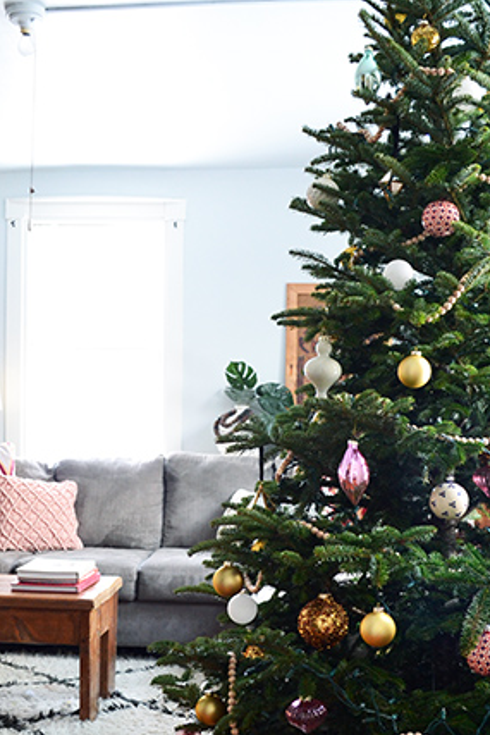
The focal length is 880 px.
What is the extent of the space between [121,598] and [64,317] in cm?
293

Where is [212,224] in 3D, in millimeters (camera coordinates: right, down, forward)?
(-222, -980, 6199)

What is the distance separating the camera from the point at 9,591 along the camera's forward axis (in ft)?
9.88

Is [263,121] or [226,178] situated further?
[226,178]

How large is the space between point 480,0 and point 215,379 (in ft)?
14.3

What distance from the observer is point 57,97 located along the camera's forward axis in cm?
493

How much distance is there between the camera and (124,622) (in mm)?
3856

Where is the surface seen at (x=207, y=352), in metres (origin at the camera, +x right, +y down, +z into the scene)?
(-0.26, -0.10, 6.15)

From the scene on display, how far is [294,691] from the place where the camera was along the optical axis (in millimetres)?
1701

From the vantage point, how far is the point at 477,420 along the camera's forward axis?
1700 millimetres

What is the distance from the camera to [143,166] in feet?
20.6

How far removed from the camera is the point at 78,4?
381cm

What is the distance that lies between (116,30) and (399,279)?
2.82 m

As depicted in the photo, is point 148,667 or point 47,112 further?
point 47,112

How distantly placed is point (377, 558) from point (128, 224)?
5.15m

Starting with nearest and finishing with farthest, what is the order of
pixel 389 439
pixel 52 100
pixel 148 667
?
pixel 389 439
pixel 148 667
pixel 52 100

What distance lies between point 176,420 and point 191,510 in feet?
5.46

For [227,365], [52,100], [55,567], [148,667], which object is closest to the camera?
[55,567]

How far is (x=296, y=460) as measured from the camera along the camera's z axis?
6.03 feet

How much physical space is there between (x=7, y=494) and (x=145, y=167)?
2.84 m

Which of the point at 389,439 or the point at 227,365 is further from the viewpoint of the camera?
the point at 227,365

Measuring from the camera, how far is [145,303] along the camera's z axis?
248 inches

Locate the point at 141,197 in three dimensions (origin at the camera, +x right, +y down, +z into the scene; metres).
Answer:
(-0.71, -1.18, 6.27)
